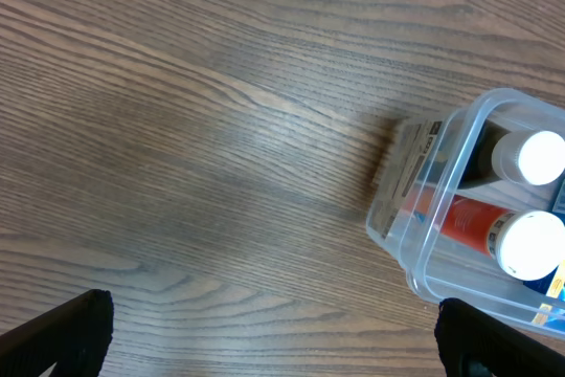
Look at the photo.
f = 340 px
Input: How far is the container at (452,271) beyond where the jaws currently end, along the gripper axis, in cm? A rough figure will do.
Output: ~18cm
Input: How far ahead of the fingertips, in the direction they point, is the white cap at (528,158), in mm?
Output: ~98mm
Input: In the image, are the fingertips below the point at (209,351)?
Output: no
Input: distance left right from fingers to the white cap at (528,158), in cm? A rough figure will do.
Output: right 14cm
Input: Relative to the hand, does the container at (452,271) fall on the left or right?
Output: right
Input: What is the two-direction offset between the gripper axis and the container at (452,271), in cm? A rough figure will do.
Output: right 17cm and down 14cm
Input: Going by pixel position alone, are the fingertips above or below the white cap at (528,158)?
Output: below
